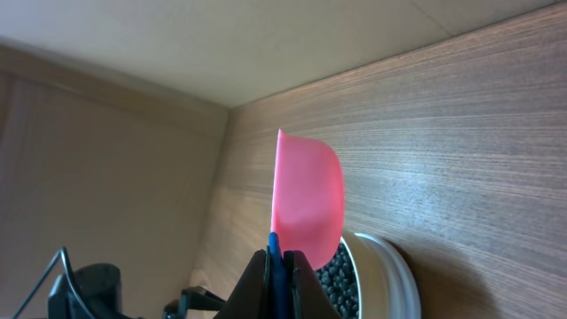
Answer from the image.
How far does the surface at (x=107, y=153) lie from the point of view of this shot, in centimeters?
87.1 cm.
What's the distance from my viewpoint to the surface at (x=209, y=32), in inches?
19.4 in.
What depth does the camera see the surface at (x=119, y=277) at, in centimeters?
34.6 cm.
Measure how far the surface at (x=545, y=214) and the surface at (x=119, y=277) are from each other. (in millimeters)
439 mm.
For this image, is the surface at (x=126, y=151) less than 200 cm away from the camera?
Yep.
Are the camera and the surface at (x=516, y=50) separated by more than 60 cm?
Nope.
